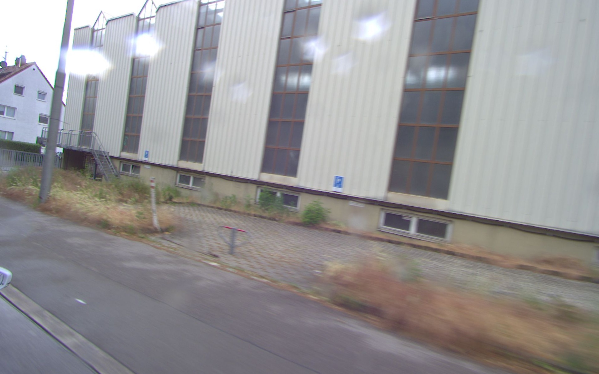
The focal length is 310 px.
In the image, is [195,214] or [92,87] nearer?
[195,214]

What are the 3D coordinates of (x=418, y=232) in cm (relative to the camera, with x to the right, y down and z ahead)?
(405, 124, 1063)

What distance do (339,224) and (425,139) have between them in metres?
4.11

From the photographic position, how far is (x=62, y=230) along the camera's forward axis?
6.41 meters

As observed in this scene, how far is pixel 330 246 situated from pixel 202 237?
3313mm

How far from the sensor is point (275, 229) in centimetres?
1006

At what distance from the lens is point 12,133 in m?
37.0

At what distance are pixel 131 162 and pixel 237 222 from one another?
492 inches

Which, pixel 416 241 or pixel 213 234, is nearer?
pixel 213 234

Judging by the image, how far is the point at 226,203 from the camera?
47.4ft

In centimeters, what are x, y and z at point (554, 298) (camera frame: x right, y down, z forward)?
(461, 181, 559)

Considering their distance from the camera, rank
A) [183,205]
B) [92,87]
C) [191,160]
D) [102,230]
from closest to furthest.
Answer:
[102,230]
[183,205]
[191,160]
[92,87]

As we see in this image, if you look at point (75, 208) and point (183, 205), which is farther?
point (183, 205)

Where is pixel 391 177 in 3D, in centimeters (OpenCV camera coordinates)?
(323, -62, 1102)

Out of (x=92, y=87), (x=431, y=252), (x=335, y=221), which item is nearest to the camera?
(x=431, y=252)

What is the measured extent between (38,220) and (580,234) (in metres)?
13.6

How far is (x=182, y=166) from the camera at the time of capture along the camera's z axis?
16815 mm

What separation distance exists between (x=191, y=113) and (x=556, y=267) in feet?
54.7

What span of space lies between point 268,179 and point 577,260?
10737 millimetres

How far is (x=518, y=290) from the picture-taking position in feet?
19.3

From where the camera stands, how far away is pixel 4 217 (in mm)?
6911

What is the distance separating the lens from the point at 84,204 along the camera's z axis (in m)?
8.75

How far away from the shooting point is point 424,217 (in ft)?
34.5
